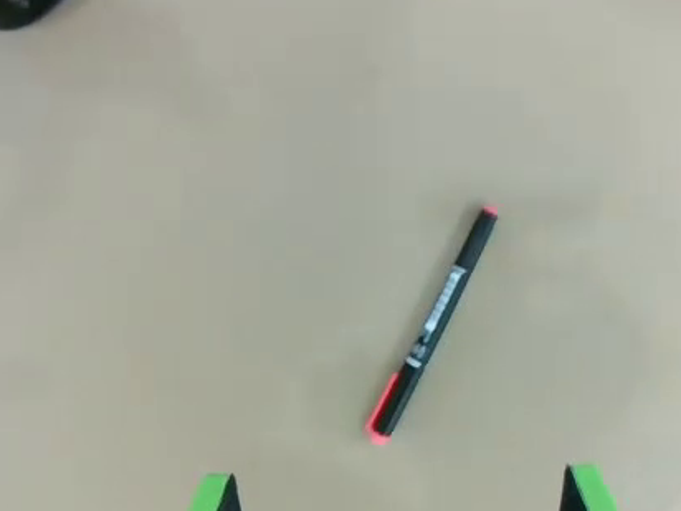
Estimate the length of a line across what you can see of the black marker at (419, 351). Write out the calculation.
Physical span ≈ 13.5 cm
Endpoints: (373, 440), (494, 209)
Span in the image = sqrt((494 - 373)^2 + (440 - 209)^2) = 261 px
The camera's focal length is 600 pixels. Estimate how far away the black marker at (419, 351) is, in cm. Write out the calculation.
Distance from the camera = focal length * physical span / span in the image = 600 * 13.5 / 261 = 31.0 cm
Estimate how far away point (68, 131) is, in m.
0.274
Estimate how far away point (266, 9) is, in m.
0.270
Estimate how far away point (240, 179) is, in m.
0.287
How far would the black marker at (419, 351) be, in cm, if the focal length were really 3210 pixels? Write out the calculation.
Distance from the camera = focal length * physical span / span in the image = 3210 * 13.5 / 261 = 166.0 cm
